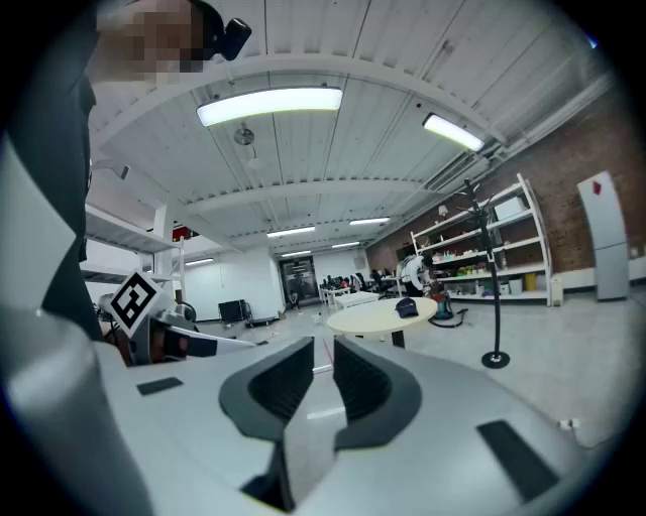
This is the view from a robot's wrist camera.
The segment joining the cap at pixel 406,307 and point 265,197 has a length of 261.3 cm.
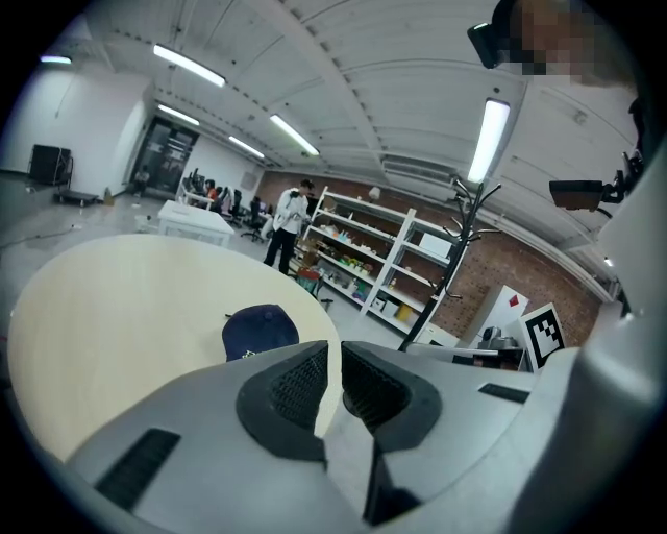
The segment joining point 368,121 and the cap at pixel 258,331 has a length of 286.1 cm.
